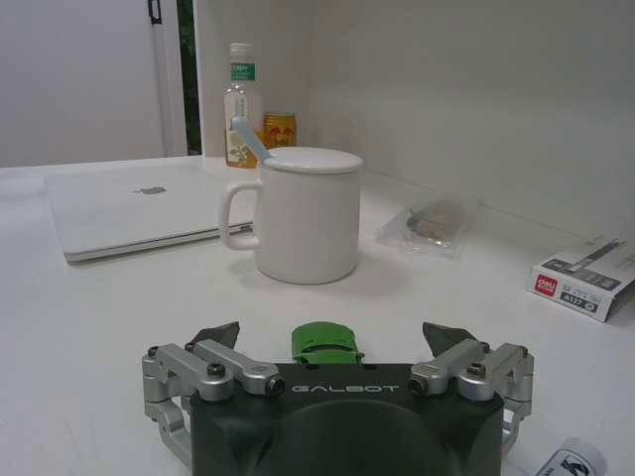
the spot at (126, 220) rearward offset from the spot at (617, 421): 0.20 metres.
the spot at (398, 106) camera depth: 0.64 metres.
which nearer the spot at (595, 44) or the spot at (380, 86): The spot at (595, 44).
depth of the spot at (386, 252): 0.39 metres.
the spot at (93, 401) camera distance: 0.20 metres.
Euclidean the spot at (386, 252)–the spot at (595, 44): 0.31 metres.
